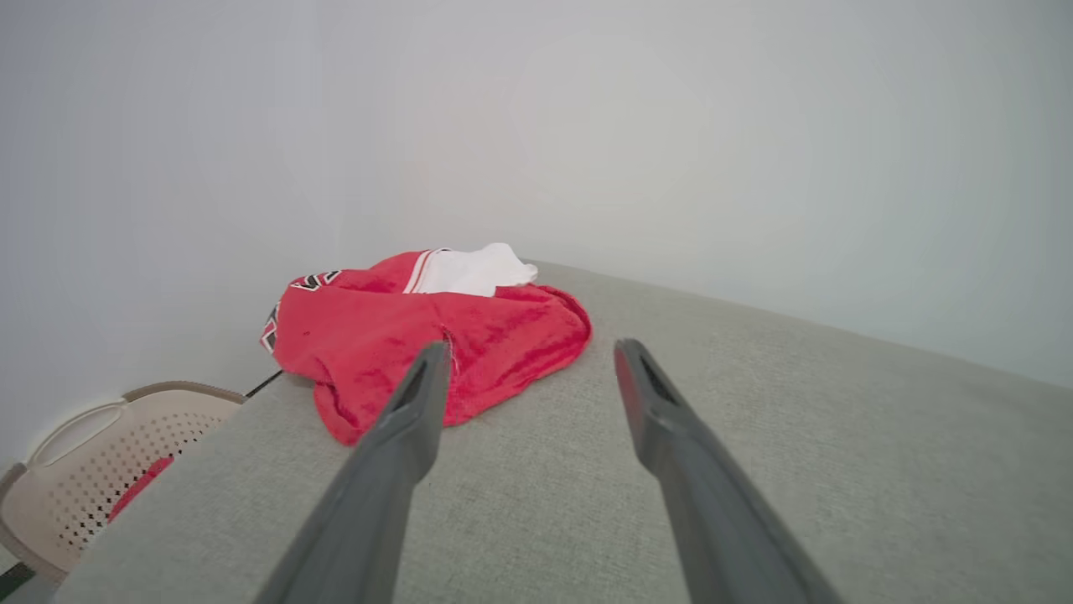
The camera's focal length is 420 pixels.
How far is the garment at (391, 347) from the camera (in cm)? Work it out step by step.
Physical size ≈ 24.2 cm
Opposite edges: (288, 372), (580, 304)
Size in the image = √((580 - 288)² + (372 - 304)²) = 300 px
Depth = focal length × physical size / size in the image = 420 × 24.2 / 300 = 33.9 cm
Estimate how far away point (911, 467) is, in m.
0.26
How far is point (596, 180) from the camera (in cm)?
62.1
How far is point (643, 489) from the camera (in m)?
0.24
